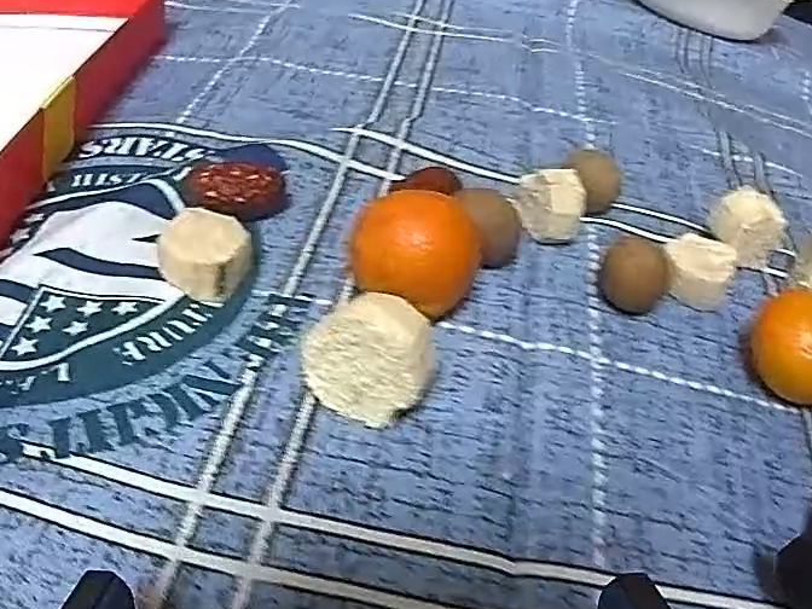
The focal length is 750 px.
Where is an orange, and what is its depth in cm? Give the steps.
Pixel: (411, 244)
Endpoints: (355, 221), (475, 272)
Span in pixels = √((475 - 355)² + (272 - 221)²) = 130 px
True span ≈ 3.4 cm
Distance = focal length × true span / span in pixels = 750 × 3.4 / 130 = 19.6 cm
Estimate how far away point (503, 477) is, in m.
0.17
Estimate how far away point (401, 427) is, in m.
0.18
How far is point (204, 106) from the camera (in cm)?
27.4
